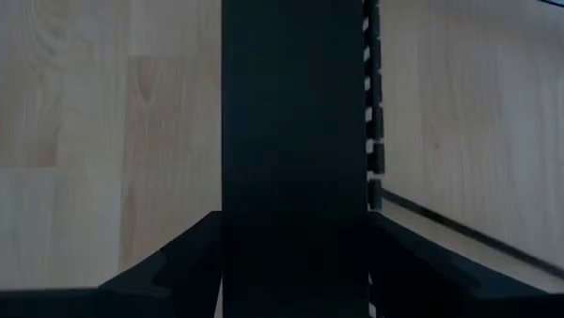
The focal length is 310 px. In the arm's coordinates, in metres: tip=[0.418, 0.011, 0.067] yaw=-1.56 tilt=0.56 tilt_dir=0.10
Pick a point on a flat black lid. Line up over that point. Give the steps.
Flat black lid: pixel (291, 141)
Going straight down, the gripper lands at: (296, 222)
Gap right in the picture: about -0.002 m
Gap up in the picture: about 0.027 m
Picture right, in the arm's axes = (cos(yaw), sin(yaw)) = (cos(-1.56), sin(-1.56)) = (0.011, -1.000)
Picture up, in the arm's axes = (-sin(yaw), cos(yaw)) = (1.000, 0.011)
Move = gap right * picture right + gap up * picture up = -0.002 * (0.011, -1.000) + 0.027 * (1.000, 0.011) = (0.027, 0.002) m
Goal = tip + move = (0.418, 0.011) + (0.027, 0.002) = (0.445, 0.013) m
Length of the move = sqrt(0.027^2 + 0.002^2) = 0.027 m
Already lined up (within 0.02 m)? 0.027 >= 0.02, so no
